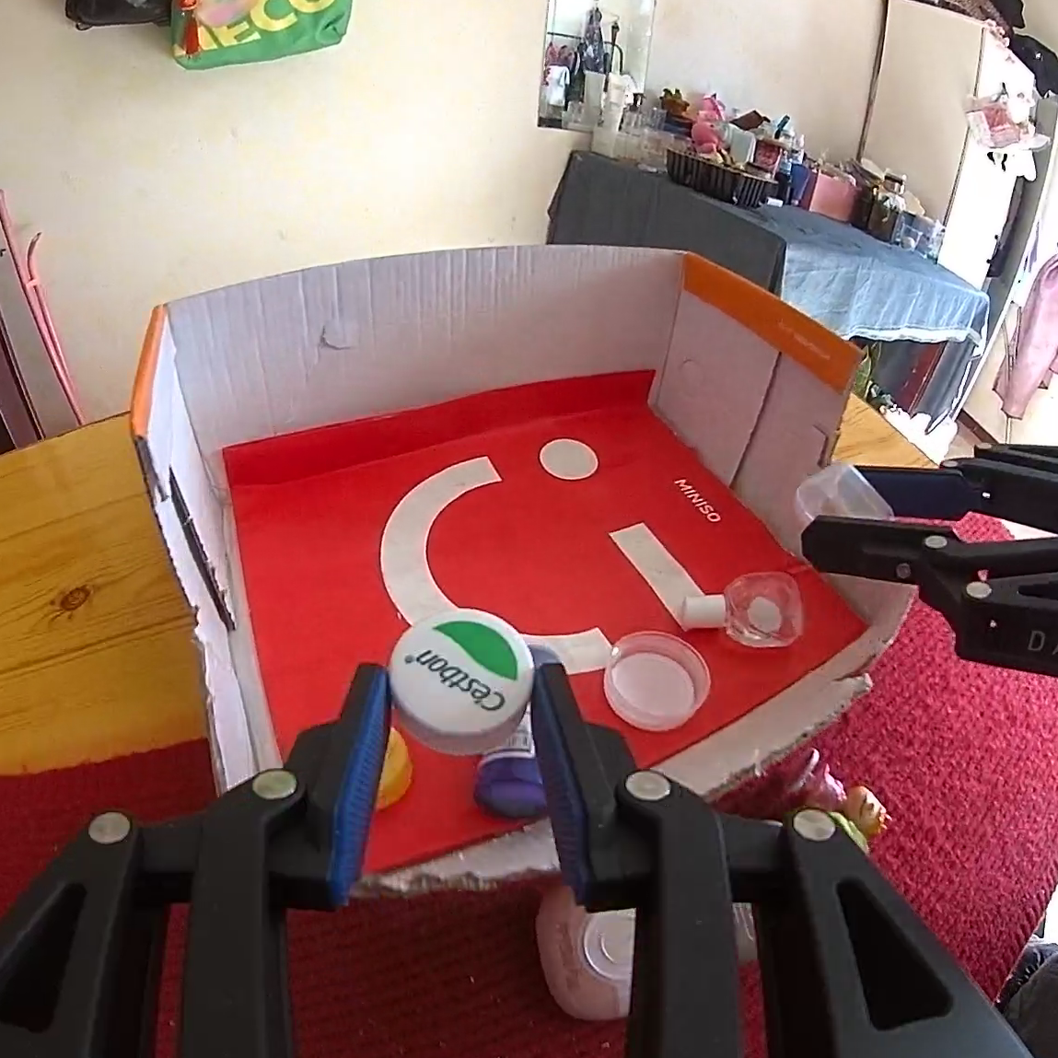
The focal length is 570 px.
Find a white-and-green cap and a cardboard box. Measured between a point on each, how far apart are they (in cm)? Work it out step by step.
White-and-green cap: at (460, 682), depth ≈ 11.3 cm
Cardboard box: at (421, 319), depth ≈ 25.9 cm
Difference in the image plane ≈ 13.7 cm
Depth difference = 25.9 − 11.3 = 14.6 cm
Distance = √(difference in the image plane² + depth difference²) = √(13.7² + 14.6²) = 20.0 cm
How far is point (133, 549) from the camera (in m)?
0.26
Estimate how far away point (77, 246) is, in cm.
84.0
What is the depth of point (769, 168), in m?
1.01
